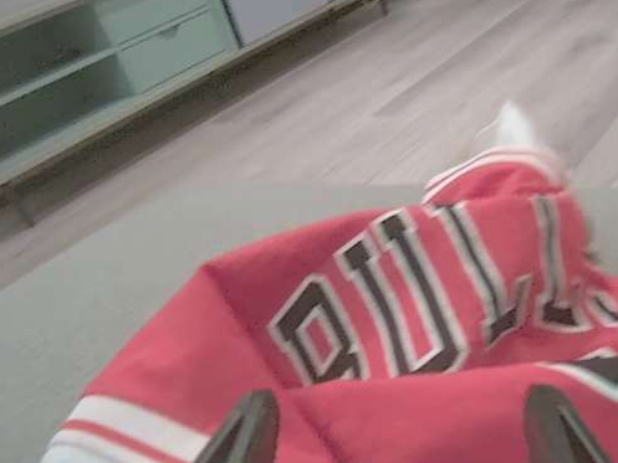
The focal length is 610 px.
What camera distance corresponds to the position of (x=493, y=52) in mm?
2023

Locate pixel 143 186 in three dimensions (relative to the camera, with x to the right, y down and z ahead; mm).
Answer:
(-480, -120, 1951)

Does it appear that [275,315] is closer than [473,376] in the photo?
No

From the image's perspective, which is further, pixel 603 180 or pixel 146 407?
pixel 603 180

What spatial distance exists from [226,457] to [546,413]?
5.0 centimetres

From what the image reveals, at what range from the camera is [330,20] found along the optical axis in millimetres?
3328

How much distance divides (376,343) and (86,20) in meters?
2.15

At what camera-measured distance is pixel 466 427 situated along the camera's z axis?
155 mm

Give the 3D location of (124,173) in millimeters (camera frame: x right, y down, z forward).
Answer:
(-583, -174, 2141)

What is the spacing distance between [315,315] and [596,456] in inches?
5.20

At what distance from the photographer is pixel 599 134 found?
1280 millimetres

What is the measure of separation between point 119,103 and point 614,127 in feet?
5.07

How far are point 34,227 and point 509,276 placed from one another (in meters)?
1.96

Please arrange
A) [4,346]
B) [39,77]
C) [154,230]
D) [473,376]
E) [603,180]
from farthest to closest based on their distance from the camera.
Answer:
[39,77]
[603,180]
[154,230]
[4,346]
[473,376]

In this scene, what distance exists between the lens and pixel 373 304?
200mm

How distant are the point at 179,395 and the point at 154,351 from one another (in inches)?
0.72

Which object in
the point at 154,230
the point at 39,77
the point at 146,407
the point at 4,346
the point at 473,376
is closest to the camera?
the point at 473,376

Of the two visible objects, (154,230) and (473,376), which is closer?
(473,376)

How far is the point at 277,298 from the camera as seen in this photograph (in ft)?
0.67

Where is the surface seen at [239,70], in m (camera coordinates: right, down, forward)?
(-0.294, -0.697, 2.980)

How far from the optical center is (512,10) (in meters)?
2.42

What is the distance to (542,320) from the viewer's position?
199mm

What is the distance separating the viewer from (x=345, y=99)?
208.7 cm
